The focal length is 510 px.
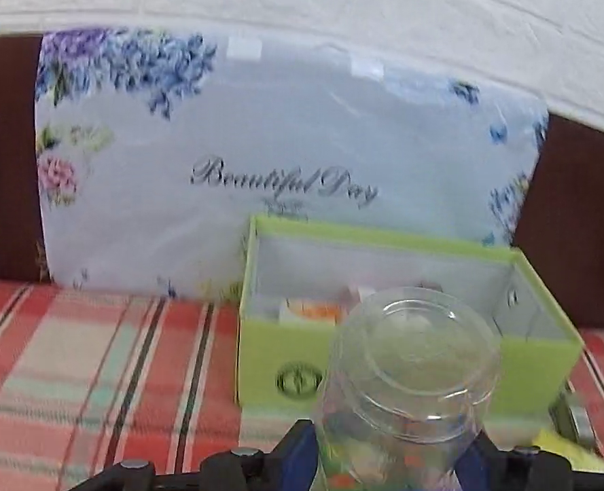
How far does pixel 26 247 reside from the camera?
47.3 centimetres

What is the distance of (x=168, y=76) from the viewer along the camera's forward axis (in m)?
0.411

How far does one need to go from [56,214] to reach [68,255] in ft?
0.155

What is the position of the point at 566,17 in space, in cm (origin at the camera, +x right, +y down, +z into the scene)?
(24.8, -23.7, 41.6)

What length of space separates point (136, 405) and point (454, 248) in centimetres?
33.0

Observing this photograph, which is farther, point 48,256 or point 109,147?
point 48,256

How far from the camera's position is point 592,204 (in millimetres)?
484

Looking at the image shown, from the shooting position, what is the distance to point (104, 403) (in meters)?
0.358

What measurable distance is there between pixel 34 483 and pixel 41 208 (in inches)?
10.49

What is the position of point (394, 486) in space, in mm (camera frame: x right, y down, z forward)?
(24, 66, 126)

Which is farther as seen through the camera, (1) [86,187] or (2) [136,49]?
(1) [86,187]

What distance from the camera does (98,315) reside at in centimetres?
45.4

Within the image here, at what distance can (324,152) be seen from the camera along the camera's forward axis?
0.450 metres

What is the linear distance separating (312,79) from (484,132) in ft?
0.547

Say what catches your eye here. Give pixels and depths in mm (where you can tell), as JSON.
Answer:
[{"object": "clear plastic jar", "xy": [410, 385]}, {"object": "open green box", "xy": [285, 352], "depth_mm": 349}, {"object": "floral bag", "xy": [285, 168], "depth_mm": 455}]

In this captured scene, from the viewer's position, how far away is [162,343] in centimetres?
43.1

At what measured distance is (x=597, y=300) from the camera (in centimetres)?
54.1
